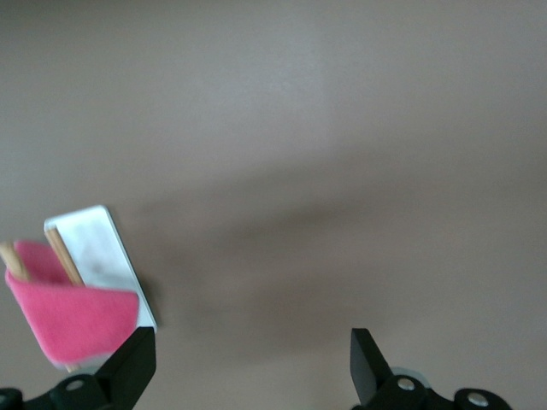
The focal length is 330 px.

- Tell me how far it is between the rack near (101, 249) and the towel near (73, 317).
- About 5.1 in.
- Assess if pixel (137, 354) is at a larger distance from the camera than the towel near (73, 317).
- No.
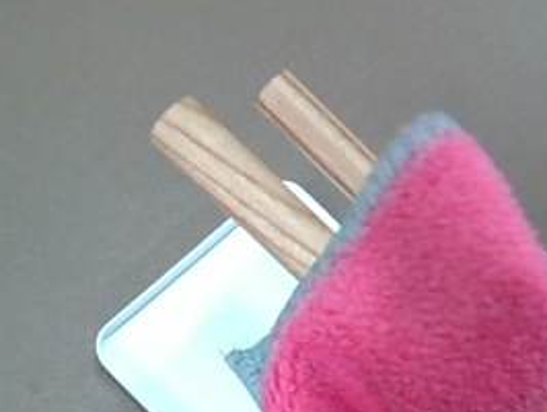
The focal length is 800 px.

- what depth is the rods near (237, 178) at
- About 7.5 in.
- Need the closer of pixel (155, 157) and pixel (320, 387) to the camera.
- Pixel (320, 387).
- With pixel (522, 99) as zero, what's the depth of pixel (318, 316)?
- About -8.7 in.
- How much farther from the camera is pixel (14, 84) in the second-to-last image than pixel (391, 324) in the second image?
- 12.7 in.
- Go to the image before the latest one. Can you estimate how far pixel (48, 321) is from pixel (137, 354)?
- About 15.8 in.
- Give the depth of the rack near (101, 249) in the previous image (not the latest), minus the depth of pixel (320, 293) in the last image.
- 15.3 in.
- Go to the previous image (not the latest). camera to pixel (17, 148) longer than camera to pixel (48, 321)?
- Yes.
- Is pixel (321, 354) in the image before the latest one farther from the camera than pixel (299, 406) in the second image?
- Yes.
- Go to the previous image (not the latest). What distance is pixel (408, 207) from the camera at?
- About 21.2 in.
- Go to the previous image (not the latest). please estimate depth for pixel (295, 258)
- About 22.1 in.
